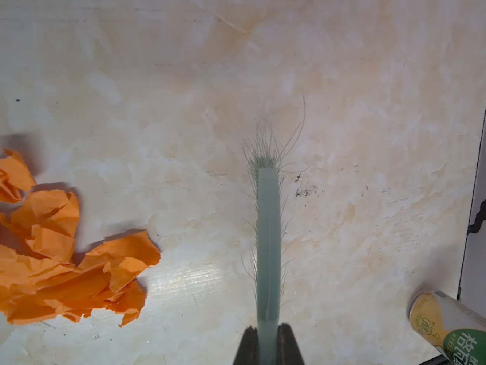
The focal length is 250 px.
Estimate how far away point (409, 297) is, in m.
0.347
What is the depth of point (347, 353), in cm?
33.2
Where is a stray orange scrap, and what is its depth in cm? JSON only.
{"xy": [38, 288], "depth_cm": 19.1}
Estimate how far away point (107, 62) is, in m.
0.184
